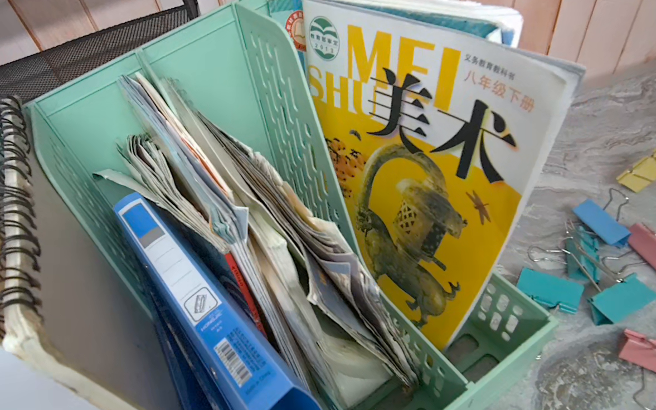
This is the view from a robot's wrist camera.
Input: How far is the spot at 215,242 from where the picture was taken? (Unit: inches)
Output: 7.1 in
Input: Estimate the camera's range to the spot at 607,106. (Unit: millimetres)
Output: 569 mm
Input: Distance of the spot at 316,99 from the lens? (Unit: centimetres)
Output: 32.5 cm
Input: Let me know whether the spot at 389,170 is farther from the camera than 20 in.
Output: No
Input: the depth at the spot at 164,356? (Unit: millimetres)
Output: 217 mm
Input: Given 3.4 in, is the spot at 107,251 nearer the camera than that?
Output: No
